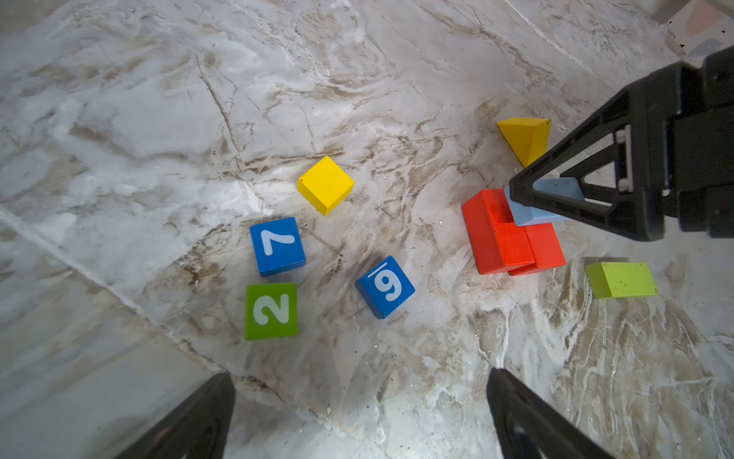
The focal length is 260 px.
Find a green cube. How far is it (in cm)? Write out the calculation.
Position in the image: (271, 313)
Edge pixels: (245, 311), (297, 310)
Apparent size = sqrt((297 - 245)**2 + (311 - 310)**2) = 52 px
Physical size ~ 2.9 cm
Distance = focal length * physical size / apparent size = 260 * 2.9 / 52 = 14.5 cm
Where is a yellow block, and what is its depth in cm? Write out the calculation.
Position in the image: (325, 184)
Edge pixels: (308, 201), (341, 169)
Apparent size = sqrt((341 - 308)**2 + (201 - 169)**2) = 46 px
Physical size ~ 3.3 cm
Distance = focal length * physical size / apparent size = 260 * 3.3 / 46 = 18.7 cm
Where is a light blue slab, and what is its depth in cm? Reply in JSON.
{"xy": [564, 187], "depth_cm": 19.5}
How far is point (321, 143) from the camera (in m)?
0.217
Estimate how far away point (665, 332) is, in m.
0.249
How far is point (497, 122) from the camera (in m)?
0.278
